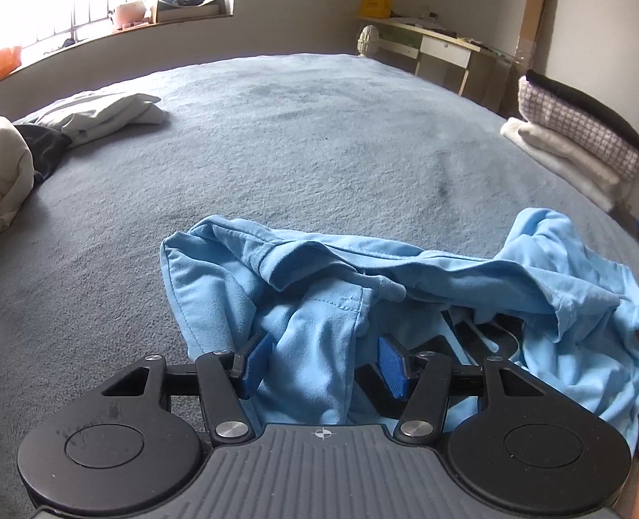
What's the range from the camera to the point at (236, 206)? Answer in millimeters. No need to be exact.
262 millimeters
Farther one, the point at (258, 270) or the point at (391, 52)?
the point at (391, 52)
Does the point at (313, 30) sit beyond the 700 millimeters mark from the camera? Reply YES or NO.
YES
